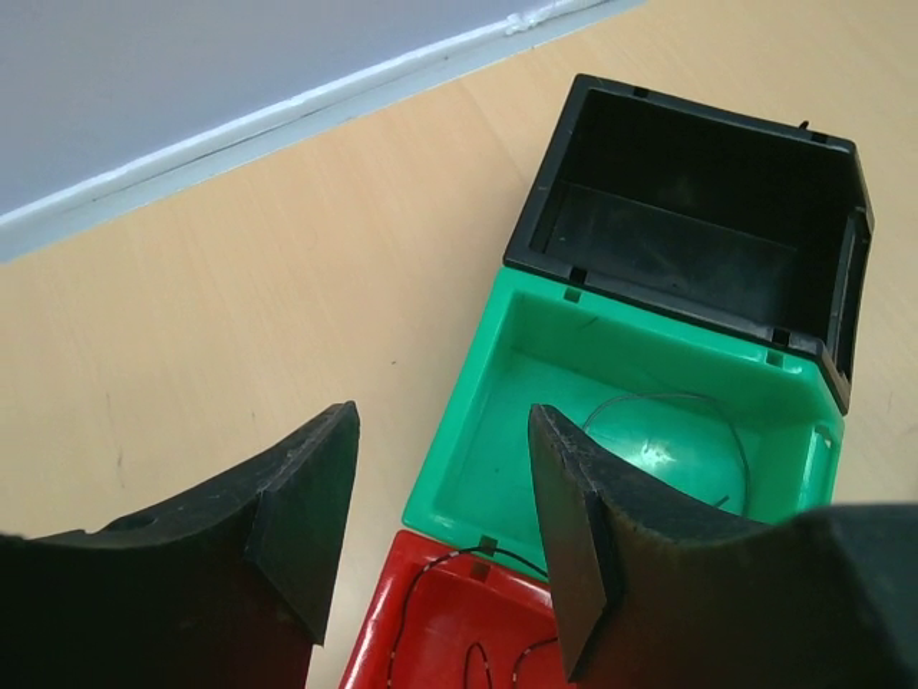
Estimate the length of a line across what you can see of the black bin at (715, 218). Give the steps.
True size ≈ 17.8 cm
Opposite edges: (545, 155), (862, 283)
Apparent size = √((862 - 545)² + (283 - 155)²) = 342 px
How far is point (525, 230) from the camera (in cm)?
25.7
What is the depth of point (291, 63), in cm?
36.7
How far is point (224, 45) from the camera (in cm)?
33.7
